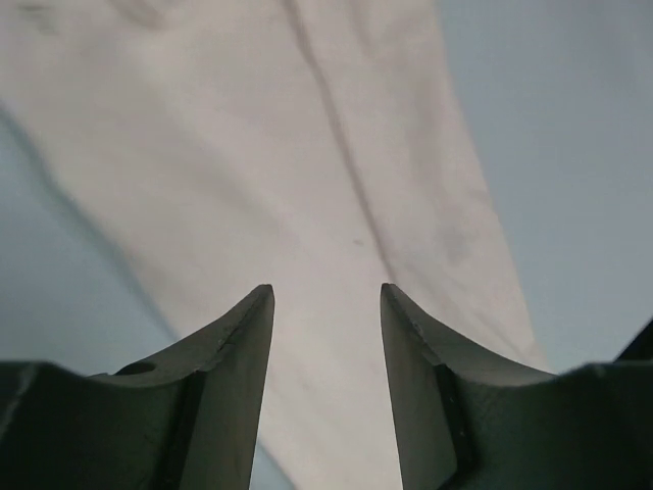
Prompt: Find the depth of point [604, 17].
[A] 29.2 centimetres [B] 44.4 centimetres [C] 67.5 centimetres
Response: [A]

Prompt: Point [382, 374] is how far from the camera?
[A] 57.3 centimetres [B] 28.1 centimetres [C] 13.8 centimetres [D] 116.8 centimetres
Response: [B]

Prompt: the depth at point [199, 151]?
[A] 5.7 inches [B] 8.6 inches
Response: [B]

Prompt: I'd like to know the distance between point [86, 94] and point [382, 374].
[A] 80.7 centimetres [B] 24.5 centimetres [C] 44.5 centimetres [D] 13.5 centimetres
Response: [B]

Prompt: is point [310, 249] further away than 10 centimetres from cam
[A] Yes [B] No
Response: [A]

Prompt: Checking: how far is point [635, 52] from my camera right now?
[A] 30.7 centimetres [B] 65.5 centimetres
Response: [A]

